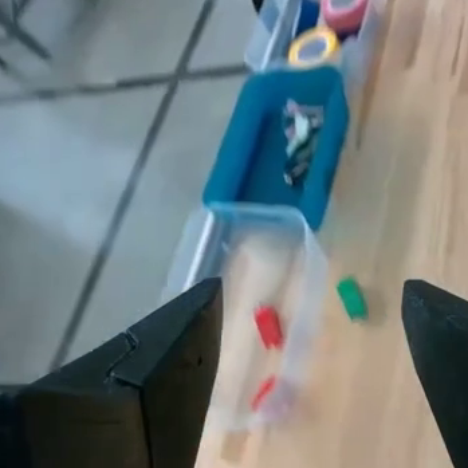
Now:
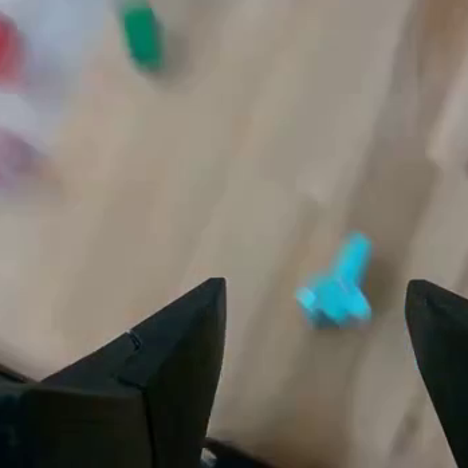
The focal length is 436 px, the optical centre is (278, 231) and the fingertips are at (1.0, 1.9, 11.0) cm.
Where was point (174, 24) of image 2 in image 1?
[371, 283]
